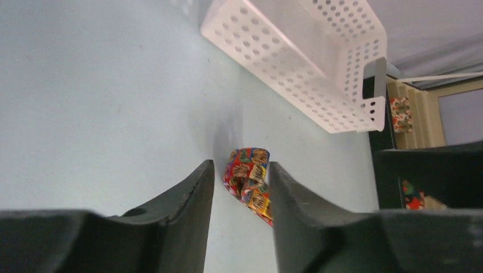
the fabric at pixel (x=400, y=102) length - 7 centimetres
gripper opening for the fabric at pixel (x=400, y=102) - 4 centimetres
